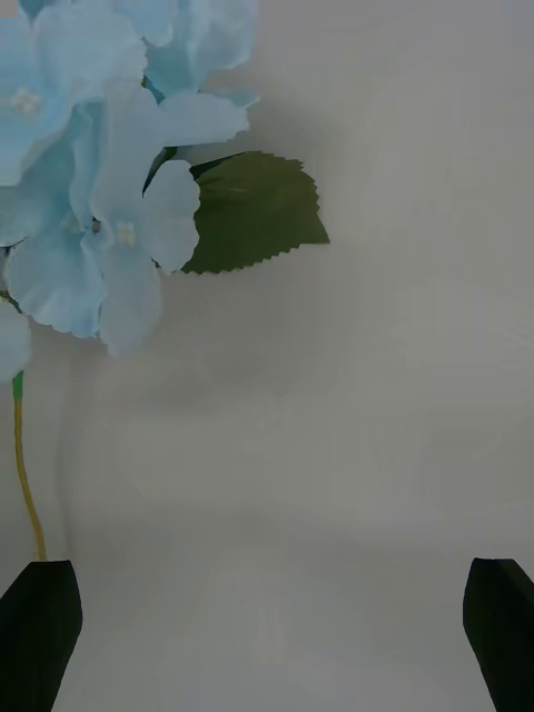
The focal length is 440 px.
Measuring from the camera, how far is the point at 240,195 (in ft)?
0.58

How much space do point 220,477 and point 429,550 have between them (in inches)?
4.33

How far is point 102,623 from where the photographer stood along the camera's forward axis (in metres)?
0.23

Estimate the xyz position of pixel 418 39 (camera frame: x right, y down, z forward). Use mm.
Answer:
(60, -121, 165)

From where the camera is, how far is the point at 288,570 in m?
0.22

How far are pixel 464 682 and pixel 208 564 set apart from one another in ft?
0.51

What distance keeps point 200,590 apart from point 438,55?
263mm

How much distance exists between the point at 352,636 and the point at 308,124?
24.9cm

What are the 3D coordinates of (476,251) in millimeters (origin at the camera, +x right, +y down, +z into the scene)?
(90, -44, 182)

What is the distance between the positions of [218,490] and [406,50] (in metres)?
0.20

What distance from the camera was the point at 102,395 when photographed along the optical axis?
0.662ft

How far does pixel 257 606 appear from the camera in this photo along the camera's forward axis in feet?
0.74

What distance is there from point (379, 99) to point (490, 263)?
0.08 meters

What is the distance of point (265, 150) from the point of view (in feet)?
0.58

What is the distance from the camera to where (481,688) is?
0.769ft

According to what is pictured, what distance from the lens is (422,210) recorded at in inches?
7.05

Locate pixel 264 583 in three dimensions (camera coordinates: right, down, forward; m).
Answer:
(0.001, 0.116, 0.223)

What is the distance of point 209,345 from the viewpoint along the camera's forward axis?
195 mm
